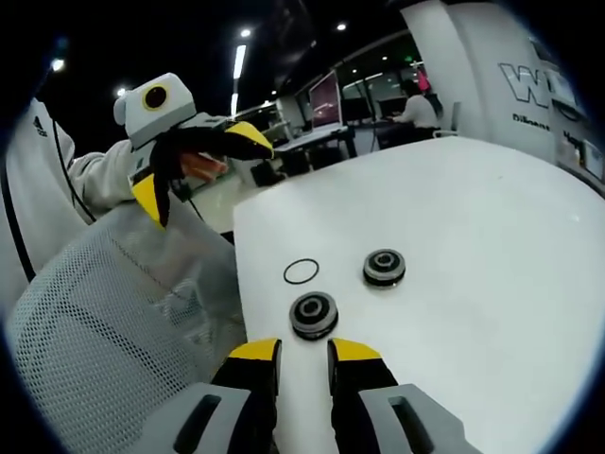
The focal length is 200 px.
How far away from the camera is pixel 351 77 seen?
3.12 metres

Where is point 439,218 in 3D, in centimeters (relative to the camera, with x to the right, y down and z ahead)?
(19.6, -3.1, 24.4)

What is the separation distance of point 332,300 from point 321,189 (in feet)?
1.12

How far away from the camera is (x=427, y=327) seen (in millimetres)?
129

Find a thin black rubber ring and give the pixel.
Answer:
(301,271)

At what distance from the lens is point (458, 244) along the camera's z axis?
189mm

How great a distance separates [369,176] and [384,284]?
356 millimetres

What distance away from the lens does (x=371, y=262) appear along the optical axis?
188 mm

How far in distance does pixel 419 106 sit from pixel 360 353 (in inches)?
92.52

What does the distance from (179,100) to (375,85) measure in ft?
14.03

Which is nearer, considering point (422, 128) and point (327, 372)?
point (327, 372)

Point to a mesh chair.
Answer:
[113, 312]

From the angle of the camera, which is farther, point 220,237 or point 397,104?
point 397,104

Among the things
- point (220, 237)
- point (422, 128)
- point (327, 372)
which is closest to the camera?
point (327, 372)

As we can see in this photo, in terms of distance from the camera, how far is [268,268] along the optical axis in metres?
0.26

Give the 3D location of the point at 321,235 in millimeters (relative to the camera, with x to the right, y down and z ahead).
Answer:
(25, -5, 291)

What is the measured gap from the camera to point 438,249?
0.20m

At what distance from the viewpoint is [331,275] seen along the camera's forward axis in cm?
21.7

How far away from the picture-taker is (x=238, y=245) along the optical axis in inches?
13.63
